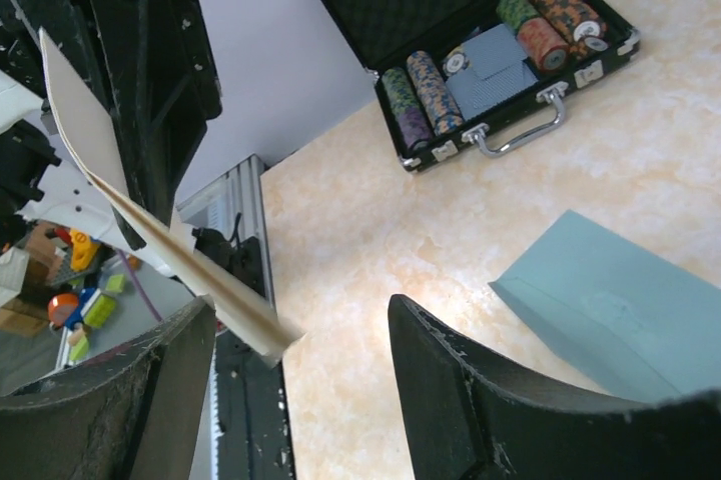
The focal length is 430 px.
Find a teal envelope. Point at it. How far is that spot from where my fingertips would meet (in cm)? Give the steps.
Where the fingertips would meet: at (302, 302), depth ≈ 14.9 cm
Teal envelope: at (639, 324), depth ≈ 38.7 cm
Ahead = object depth - fingertip depth = 38.7 - 14.9 = 23.8 cm
Right of the fingertips ≈ 29.8 cm
Down from the fingertips ≈ 5.3 cm
Distance = √(ahead² + right² + down²) = √(23.8² + 29.8² + 5.3²) = 38.5 cm
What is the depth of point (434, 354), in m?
0.096
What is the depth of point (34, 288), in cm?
260.5
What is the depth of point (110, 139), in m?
0.138
